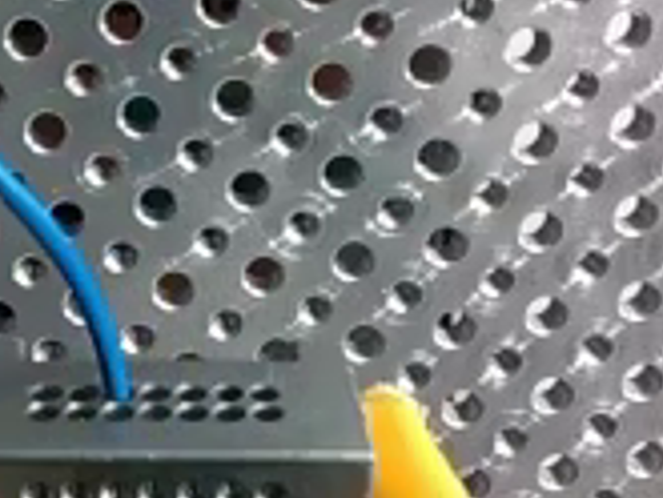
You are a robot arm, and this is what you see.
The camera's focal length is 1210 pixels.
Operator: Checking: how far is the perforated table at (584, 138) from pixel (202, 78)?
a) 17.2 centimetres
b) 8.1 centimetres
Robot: b
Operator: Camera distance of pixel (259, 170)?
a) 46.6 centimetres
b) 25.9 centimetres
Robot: b
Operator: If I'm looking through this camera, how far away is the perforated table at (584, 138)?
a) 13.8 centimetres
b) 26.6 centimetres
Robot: b
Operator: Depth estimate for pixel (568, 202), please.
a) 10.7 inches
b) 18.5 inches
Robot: a
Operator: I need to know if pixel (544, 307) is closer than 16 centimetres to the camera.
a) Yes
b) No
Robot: b
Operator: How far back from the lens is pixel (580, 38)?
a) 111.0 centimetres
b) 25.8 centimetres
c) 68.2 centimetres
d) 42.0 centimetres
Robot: b
